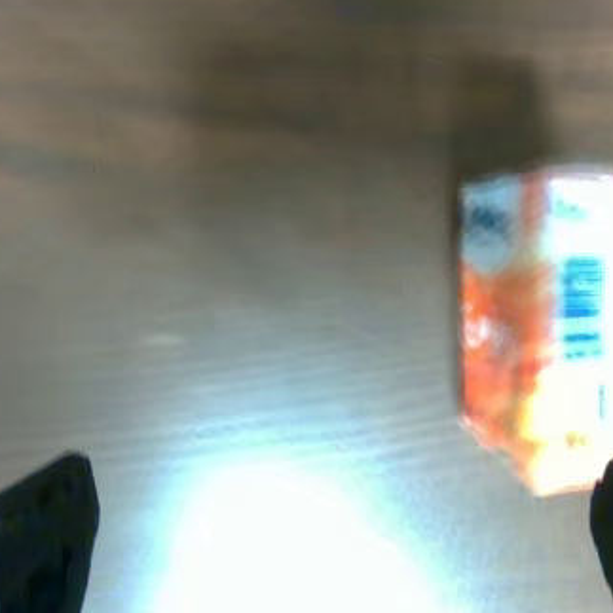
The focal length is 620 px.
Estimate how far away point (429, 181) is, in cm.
17.2
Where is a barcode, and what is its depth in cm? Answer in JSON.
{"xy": [583, 272], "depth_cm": 12.6}
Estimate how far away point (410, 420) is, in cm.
17.8
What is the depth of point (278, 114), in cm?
16.8
